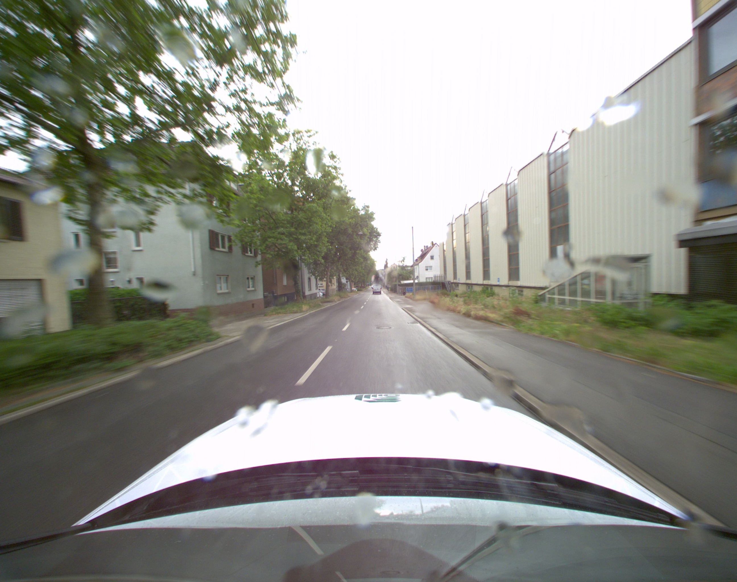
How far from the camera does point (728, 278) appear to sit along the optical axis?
8685 millimetres

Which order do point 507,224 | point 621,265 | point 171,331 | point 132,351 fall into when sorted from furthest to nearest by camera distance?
point 507,224
point 621,265
point 171,331
point 132,351

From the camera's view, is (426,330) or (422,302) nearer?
(426,330)

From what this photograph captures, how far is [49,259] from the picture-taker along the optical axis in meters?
10.1

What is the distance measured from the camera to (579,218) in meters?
15.6

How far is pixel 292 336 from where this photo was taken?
9396 millimetres

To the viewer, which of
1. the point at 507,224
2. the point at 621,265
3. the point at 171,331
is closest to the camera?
the point at 171,331

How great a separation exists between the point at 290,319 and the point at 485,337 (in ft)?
33.8

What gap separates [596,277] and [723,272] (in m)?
3.17

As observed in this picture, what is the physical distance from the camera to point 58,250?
10.4 metres

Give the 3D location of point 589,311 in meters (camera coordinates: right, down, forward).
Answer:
(7.34, 0.76, 9.39)

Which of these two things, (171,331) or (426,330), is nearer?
(171,331)

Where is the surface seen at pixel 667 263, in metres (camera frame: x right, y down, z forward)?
(11.67, -0.99, 10.94)

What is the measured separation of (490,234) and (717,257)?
1941 centimetres

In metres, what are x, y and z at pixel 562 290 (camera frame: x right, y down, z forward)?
(8.82, 0.04, 12.86)

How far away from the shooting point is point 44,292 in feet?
32.8

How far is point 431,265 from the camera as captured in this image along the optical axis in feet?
231

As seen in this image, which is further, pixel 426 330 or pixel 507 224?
pixel 507 224

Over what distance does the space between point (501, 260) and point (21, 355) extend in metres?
27.6

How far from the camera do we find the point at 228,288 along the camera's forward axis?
21.7 metres

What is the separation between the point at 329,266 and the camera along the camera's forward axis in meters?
36.5

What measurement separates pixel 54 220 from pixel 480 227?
31.2m

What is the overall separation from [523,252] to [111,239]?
29328 mm
